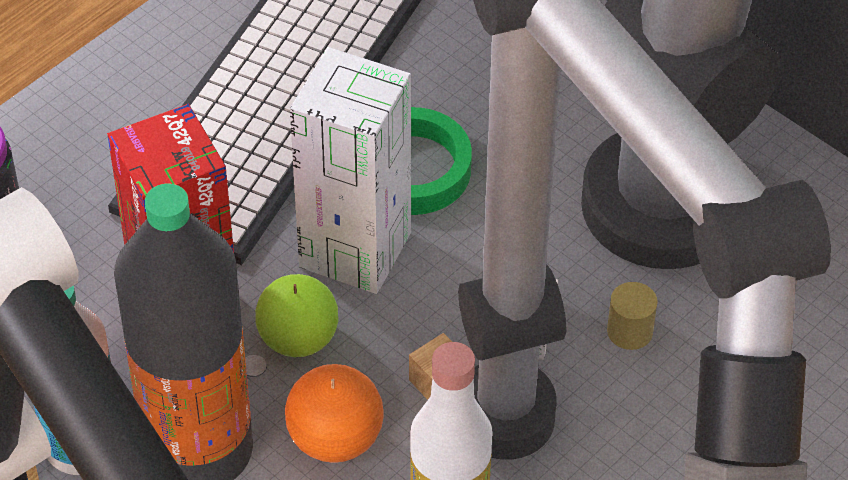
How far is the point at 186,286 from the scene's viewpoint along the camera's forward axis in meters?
1.639

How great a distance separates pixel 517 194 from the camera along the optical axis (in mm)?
1613

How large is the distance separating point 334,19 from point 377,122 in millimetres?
347

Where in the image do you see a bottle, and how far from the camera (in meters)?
(451, 422), 1.661 meters

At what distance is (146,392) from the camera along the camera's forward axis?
1.737m

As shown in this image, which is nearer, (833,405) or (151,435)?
(151,435)

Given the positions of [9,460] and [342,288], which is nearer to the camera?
[9,460]

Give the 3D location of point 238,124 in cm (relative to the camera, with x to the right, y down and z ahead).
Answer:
(-16.3, -10.2, 204.5)

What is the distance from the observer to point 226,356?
5.618ft

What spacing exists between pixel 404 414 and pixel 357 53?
38.3cm

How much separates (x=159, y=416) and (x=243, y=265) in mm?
248

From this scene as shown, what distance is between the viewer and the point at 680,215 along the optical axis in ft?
6.423

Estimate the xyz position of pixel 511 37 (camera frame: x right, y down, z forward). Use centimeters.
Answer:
(5.6, -13.0, 149.4)

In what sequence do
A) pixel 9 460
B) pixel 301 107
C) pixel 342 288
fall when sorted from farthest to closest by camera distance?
pixel 342 288 → pixel 301 107 → pixel 9 460

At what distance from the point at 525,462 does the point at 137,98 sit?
1.682 feet

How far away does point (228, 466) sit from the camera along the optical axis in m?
1.818

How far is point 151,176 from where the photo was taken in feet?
5.794

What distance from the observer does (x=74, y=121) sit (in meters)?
2.069
